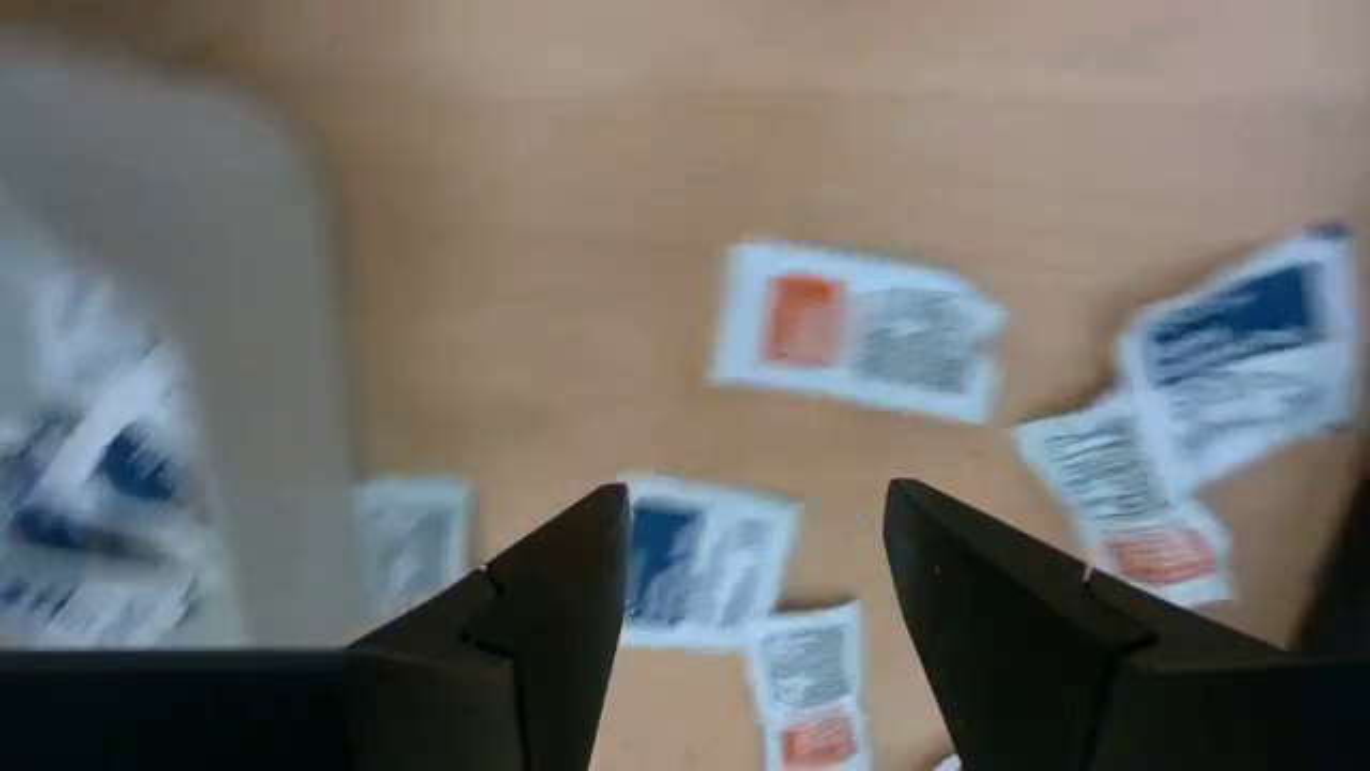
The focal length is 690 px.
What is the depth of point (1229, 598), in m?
0.17
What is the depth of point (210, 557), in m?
0.19
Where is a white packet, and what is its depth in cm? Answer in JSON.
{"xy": [859, 328], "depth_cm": 15.5}
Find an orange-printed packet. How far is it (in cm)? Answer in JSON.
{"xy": [1152, 538], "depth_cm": 16.7}
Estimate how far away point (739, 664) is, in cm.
19.3
